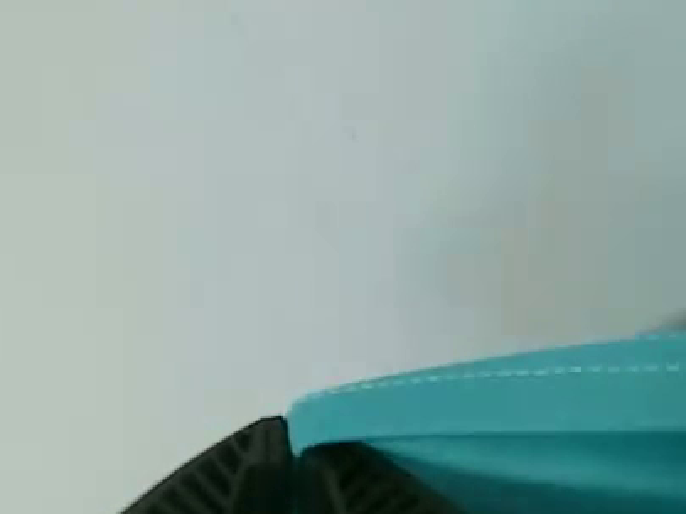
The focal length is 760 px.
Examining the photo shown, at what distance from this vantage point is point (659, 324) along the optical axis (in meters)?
0.38

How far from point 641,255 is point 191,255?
0.21m

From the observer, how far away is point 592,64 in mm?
350

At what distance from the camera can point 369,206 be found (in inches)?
13.66

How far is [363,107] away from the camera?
34.3 cm

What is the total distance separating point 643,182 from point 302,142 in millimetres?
161

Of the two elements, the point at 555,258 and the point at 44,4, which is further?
the point at 555,258

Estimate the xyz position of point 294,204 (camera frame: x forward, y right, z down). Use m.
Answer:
(0.346, -0.022, -0.024)

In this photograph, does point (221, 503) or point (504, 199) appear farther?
point (504, 199)

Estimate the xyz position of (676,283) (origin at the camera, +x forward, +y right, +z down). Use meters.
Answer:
(0.373, 0.162, 0.013)

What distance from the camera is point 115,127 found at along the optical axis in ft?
1.09

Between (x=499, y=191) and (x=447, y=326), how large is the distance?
0.07 metres

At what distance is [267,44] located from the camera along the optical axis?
335mm

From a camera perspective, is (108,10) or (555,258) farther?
(555,258)

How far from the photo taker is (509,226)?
1.169 feet

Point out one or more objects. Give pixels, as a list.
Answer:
- teal shirt [610, 445]

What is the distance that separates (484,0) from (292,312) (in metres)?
0.16

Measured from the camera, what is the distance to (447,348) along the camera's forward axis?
1.214 ft
